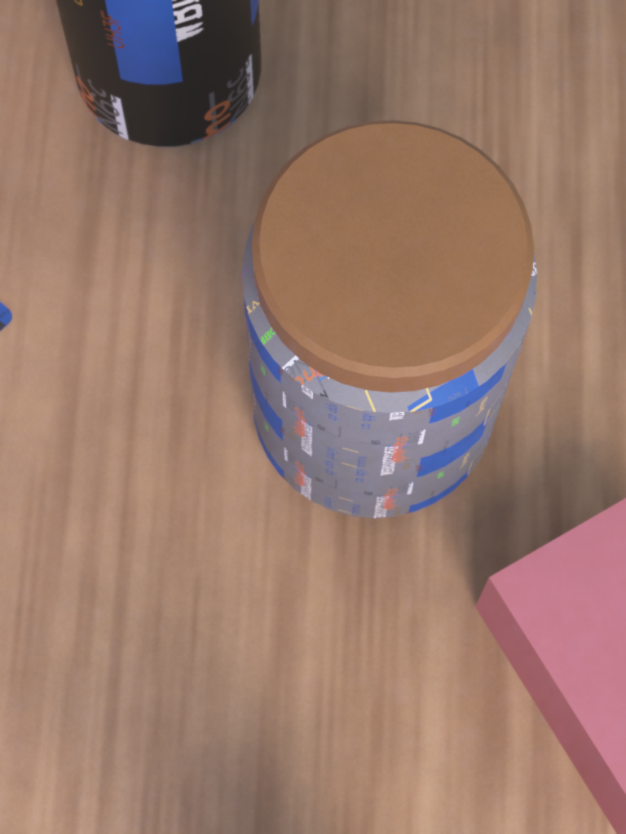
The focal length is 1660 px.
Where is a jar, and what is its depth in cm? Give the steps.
Location: (385, 313)
Edges: (246, 330), (533, 306)
Size in the image = √((533 − 246)² + (330 − 306)²) = 288 px
Physical size ≈ 7.8 cm
Distance from the camera = focal length × physical size ÷ size in the image = 1660 × 7.8 ÷ 288 = 45.0 cm
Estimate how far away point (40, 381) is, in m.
0.554
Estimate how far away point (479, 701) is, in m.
0.521
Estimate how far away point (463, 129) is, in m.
0.586
